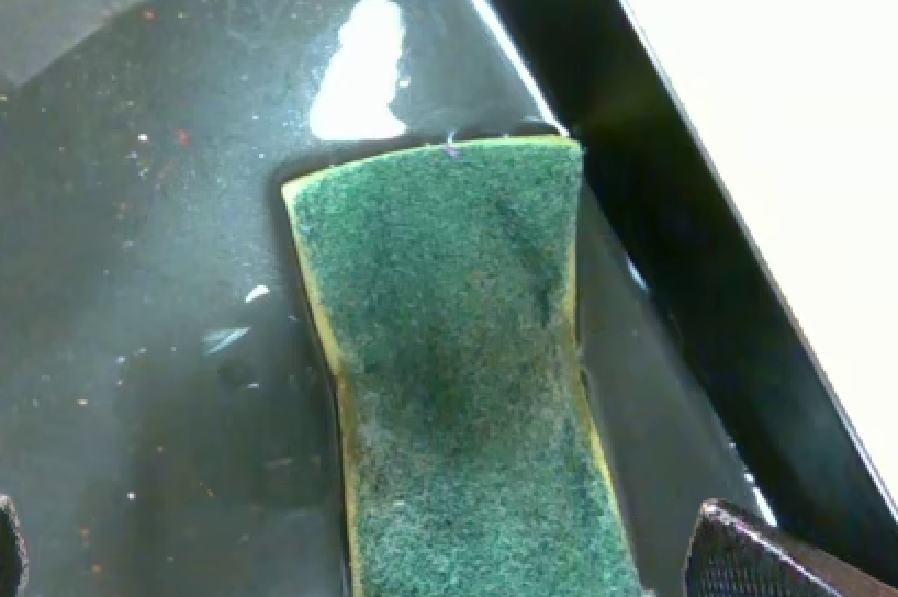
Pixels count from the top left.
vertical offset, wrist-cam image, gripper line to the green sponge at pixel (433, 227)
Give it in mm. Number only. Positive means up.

+27

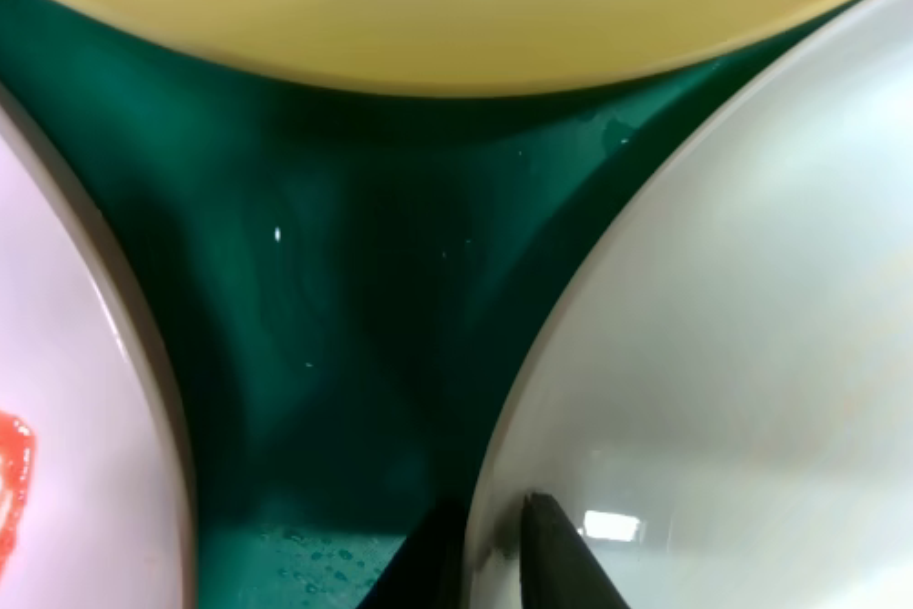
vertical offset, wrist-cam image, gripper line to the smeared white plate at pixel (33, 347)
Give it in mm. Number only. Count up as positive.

+31

